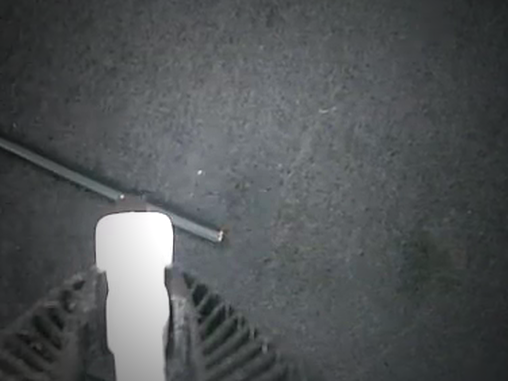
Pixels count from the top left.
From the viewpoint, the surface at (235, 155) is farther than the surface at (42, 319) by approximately 0.059m.
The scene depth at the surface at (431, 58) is 0.179m.
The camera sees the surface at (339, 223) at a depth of 0.178m.
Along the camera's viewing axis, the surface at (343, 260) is 0.179m out.
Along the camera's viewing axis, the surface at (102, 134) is 0.164m out.
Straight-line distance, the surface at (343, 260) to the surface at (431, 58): 0.061m.
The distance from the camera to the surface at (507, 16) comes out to 0.182m.
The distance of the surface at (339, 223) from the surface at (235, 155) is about 0.035m.
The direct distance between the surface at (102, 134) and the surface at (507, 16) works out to 0.117m.
